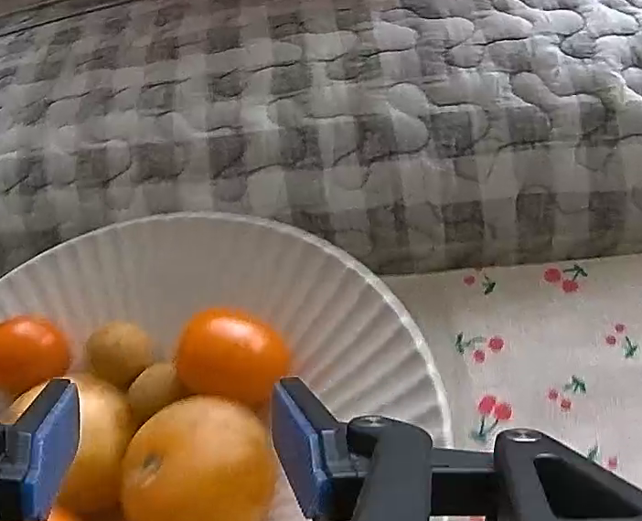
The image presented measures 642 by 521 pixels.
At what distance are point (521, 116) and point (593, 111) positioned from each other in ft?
0.101

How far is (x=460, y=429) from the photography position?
0.229m

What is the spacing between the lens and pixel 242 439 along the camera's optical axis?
0.197 m

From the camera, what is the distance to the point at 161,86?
11.41 inches

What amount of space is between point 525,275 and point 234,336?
12.0cm

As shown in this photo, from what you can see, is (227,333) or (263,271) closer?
(227,333)

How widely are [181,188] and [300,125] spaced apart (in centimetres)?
5.6

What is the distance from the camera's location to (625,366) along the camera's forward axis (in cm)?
23.3

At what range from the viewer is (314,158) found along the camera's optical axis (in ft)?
0.876

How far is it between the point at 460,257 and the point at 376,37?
0.098 m

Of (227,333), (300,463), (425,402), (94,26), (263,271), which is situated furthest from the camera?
(94,26)

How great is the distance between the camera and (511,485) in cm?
8.2

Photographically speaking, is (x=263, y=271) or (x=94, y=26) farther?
(x=94, y=26)

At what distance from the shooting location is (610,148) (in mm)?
251

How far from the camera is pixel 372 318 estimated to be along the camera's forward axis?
0.723 ft

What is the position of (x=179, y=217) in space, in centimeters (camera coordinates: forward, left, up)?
(26.2, 5.5, 1.7)

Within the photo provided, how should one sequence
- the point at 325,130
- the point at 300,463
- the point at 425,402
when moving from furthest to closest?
the point at 325,130, the point at 425,402, the point at 300,463

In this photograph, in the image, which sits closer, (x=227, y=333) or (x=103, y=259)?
(x=227, y=333)

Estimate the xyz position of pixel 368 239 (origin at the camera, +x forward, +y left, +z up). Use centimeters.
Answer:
(27.1, -1.9, 0.8)

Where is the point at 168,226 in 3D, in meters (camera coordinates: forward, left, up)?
(0.262, 0.060, 0.013)

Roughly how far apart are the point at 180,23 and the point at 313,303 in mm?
171

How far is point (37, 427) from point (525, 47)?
9.36 inches

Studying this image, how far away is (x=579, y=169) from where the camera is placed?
25.4cm
